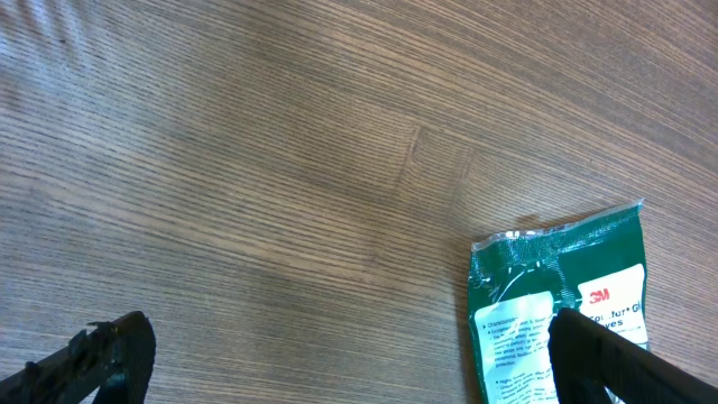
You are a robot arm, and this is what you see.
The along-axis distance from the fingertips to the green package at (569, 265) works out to 0.115 metres.
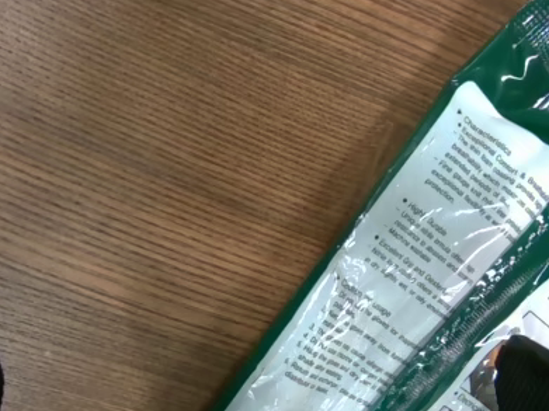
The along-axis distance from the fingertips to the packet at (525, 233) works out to 0.064 metres.
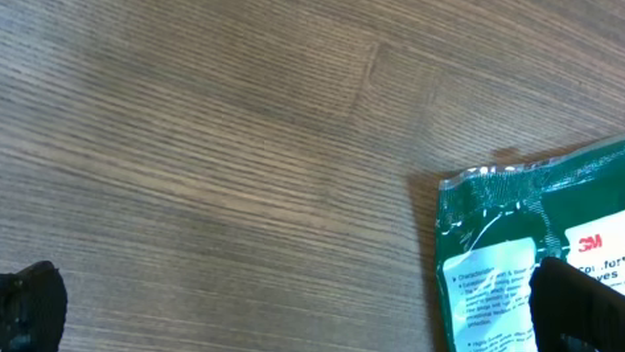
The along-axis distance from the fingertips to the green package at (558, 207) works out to 0.115 metres.
